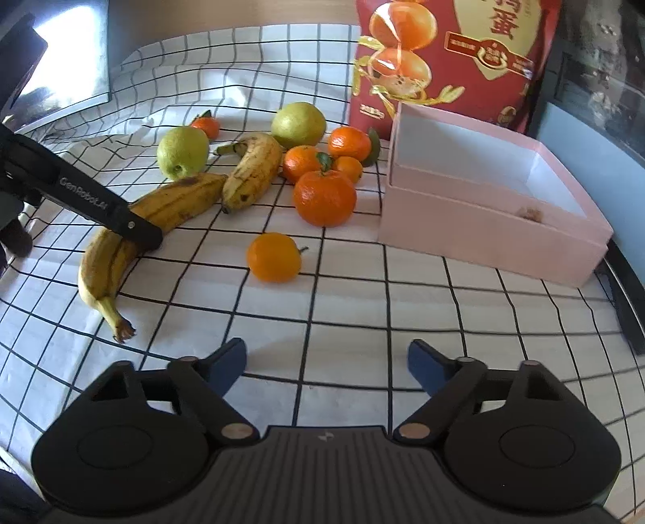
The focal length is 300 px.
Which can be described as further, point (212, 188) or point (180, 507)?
point (212, 188)

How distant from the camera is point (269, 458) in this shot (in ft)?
0.150

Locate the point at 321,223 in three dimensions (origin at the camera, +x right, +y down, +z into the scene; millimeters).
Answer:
(-5, -37, 229)

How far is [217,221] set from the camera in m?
0.241

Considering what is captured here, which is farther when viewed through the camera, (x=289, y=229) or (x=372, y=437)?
(x=289, y=229)

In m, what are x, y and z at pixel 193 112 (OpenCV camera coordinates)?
(-0.199, -0.237, 0.370)

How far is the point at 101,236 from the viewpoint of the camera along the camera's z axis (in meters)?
0.165

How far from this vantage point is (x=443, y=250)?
216mm

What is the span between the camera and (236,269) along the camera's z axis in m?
0.202

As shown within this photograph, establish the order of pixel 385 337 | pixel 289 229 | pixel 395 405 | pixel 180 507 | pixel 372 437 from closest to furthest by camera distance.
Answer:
pixel 180 507, pixel 372 437, pixel 395 405, pixel 385 337, pixel 289 229

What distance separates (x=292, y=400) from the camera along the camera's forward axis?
14.1 cm

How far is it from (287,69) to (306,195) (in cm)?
32.6

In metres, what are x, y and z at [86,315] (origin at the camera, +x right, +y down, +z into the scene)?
(-0.174, 0.031, 0.165)

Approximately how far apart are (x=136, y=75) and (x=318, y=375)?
55.4 cm

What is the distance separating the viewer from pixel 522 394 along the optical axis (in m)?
0.061

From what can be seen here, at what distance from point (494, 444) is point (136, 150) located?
0.500 m

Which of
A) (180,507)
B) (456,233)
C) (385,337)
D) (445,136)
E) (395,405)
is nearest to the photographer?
(180,507)

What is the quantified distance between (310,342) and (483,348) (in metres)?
0.106

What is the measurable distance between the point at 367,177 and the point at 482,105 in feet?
0.614

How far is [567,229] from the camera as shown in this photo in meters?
0.170

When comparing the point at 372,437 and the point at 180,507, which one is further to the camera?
the point at 372,437

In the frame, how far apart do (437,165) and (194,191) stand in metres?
0.283

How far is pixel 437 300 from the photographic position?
190 mm
